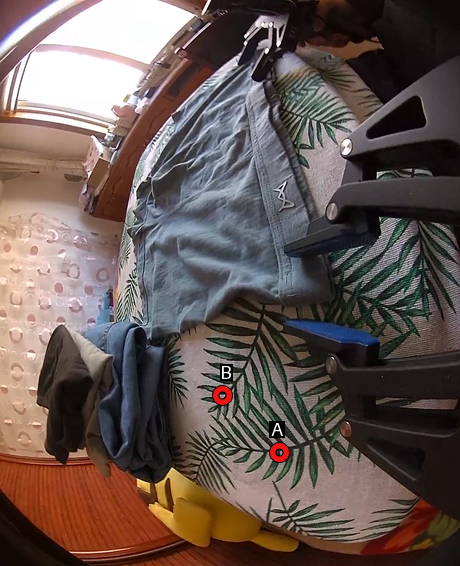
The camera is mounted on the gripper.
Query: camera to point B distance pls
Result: Around 16.2 cm.
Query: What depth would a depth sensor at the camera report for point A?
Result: Around 12.0 cm.
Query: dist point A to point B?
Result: Around 6.5 cm.
